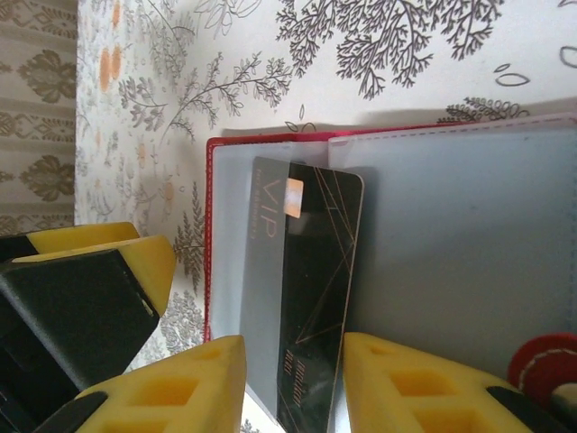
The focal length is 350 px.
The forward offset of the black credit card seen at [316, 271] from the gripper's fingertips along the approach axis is 2.1 cm.
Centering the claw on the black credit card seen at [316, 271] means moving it 0.7 cm to the right and 1.1 cm up.
